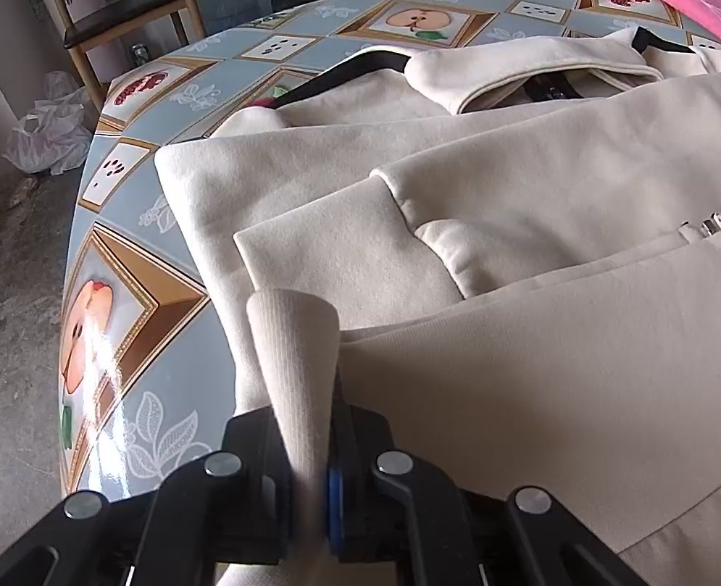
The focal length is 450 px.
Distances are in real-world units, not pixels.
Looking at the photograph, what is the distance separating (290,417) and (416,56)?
25.1 centimetres

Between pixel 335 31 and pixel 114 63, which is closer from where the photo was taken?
pixel 335 31

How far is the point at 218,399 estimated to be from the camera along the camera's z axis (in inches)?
6.42

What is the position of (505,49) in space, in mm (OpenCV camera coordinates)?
(101, -157, 252)

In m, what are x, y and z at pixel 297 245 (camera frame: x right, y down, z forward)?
(-0.025, -0.019, 0.174)

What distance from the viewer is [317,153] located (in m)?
0.23

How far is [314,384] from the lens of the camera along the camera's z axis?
95 mm

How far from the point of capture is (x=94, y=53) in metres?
1.23

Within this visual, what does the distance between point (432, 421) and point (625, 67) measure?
0.28 meters

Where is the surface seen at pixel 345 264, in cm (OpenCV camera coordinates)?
(-0.6, -1.1, 16.9)

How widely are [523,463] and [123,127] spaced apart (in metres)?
0.38

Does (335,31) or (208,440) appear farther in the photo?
(335,31)

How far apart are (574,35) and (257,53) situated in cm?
31.8

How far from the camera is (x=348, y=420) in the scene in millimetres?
94

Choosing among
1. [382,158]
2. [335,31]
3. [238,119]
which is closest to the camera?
[382,158]

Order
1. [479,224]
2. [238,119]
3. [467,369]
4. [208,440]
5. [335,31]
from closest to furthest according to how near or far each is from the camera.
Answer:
[467,369], [208,440], [479,224], [238,119], [335,31]

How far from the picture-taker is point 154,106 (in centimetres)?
33.2

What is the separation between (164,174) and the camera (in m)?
0.22

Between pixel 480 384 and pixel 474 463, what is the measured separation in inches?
0.93

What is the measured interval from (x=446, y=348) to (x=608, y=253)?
0.10 meters

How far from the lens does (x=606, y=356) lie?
0.13m

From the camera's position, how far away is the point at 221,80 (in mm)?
346

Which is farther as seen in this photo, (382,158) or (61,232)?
(61,232)
